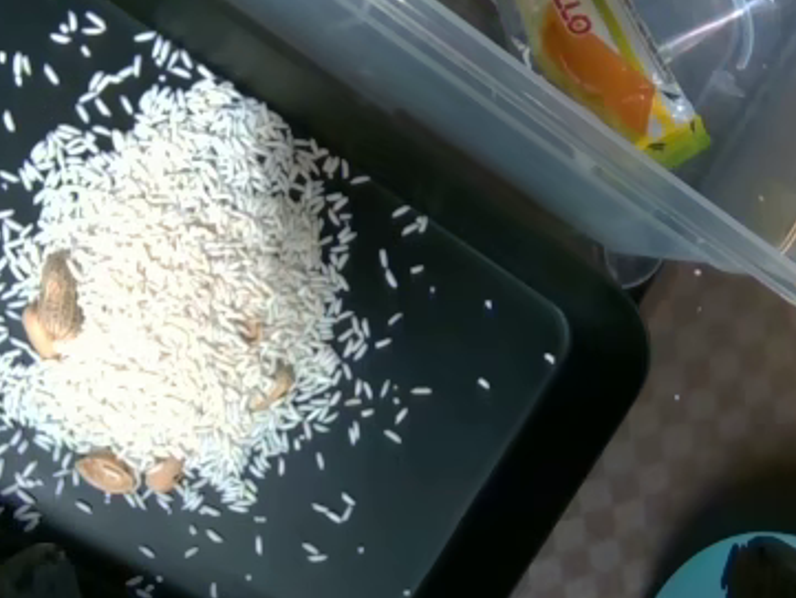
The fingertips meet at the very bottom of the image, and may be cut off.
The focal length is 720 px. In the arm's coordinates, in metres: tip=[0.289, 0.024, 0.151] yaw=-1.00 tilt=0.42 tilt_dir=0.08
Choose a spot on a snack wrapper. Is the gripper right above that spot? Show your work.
Snack wrapper: at (585, 38)
Where the gripper would land: (300, 387)
Offset right in the image ~ 0.094 m
Offset up in the image ~ 0.119 m
Image right, in the arm's axes = (cos(yaw), sin(yaw)) = (cos(-1.00), sin(-1.00)) = (0.540, -0.841)
Image up, in the arm's axes = (-sin(yaw), cos(yaw)) = (0.841, 0.540)
Move = offset right * image right + offset up * image up = 0.094 * (0.540, -0.841) + 0.119 * (0.841, 0.540) = (0.151, -0.015) m
New position = tip + move = (0.289, 0.024) + (0.151, -0.015) = (0.440, 0.009) m
Distance to move = sqrt(0.151**2 + (-0.015)**2) = 0.152 m
Lined up (within 0.02 m)? 0.152 >= 0.02, so no
